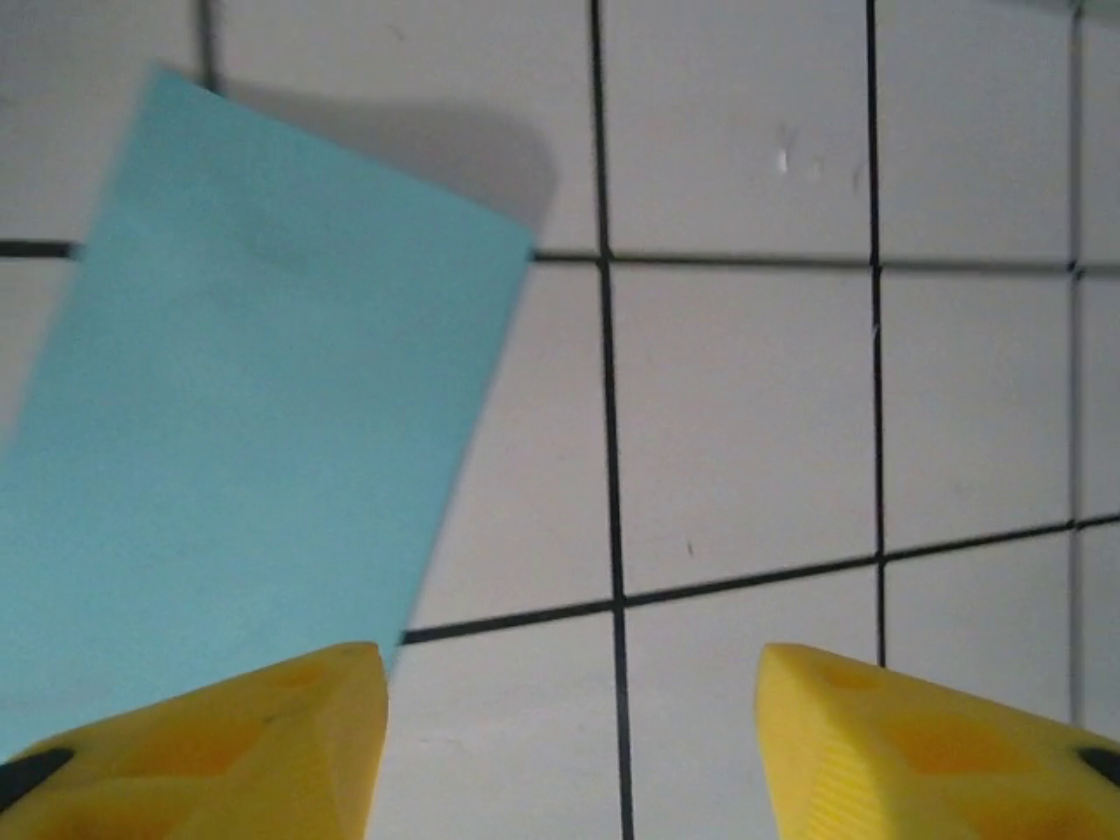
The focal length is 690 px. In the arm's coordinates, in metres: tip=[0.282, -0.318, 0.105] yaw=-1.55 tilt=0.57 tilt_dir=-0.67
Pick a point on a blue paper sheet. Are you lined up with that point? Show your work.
Blue paper sheet: pixel (263, 377)
Going straight down, the gripper lands at: (424, 543)
Error right in the picture ≈ -0.039 m
Error up in the picture ≈ 0.043 m
Picture right, in the arm's axes = (cos(yaw), sin(yaw)) = (cos(-1.55), sin(-1.55)) = (0.021, -1.000)
Picture up, in the arm's axes = (-sin(yaw), cos(yaw)) = (1.000, 0.021)
Move = error right × picture right + error up × picture up = -0.039 × (0.021, -1.000) + 0.043 × (1.000, 0.021) = (0.042, 0.040) m
Target = tip + move = (0.282, -0.318) + (0.042, 0.040) = (0.324, -0.278) m
Length of the move = √(0.042² + 0.040²) = 0.058 m
Lined up (within 0.02 m)? 0.058 ≥ 0.02, so no
